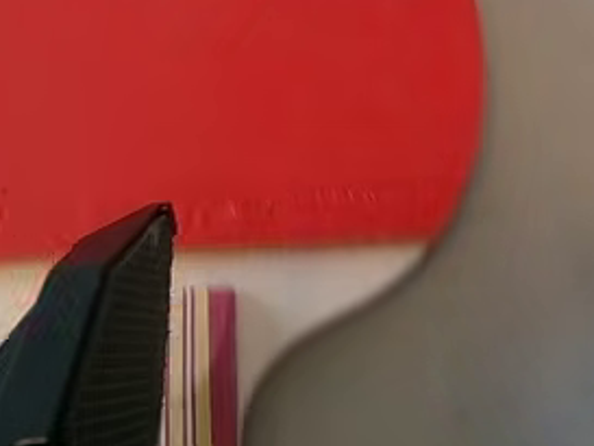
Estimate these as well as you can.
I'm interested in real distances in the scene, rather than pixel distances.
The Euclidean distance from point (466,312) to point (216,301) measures 55 mm.
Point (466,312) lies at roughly 191 mm from the camera.
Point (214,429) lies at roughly 176 mm from the camera.
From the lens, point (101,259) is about 112 mm away.
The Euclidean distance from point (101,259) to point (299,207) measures 84 mm.
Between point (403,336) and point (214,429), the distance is 44 mm.
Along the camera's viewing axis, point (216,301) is 185 mm out.
